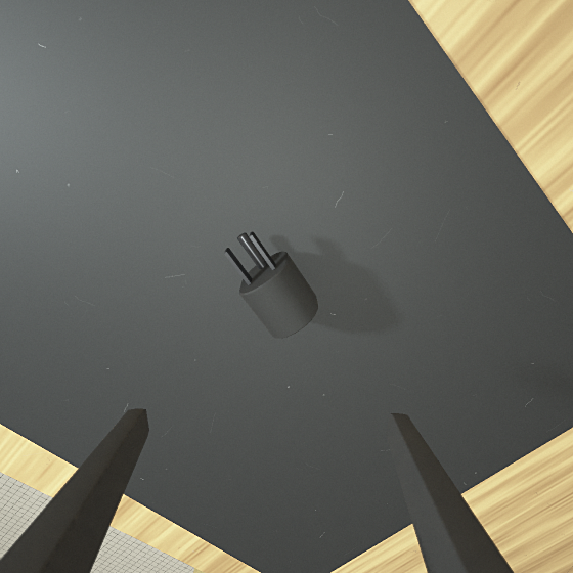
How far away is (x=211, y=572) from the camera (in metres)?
0.275

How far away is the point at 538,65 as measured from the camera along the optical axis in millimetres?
145

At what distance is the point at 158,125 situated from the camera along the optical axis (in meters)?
0.151

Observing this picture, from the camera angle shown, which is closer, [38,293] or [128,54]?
[128,54]

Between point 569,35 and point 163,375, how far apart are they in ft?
0.803

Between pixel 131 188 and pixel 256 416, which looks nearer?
pixel 131 188

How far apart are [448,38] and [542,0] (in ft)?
0.120

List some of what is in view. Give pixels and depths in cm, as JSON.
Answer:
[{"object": "charger", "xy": [274, 289], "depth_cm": 14.3}]

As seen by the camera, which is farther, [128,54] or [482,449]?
[482,449]

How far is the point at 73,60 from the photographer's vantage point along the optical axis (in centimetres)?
14.1

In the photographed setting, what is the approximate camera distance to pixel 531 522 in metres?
0.256

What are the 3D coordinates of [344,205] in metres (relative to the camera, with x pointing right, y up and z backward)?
(0.027, 0.038, -0.165)

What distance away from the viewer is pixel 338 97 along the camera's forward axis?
147 mm

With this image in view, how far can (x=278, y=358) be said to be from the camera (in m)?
0.197

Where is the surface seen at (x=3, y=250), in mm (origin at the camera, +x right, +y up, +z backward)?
(-137, 18, -171)

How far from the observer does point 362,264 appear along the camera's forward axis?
0.176 m

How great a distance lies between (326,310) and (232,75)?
0.116 meters

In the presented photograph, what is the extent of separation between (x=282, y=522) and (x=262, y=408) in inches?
4.06
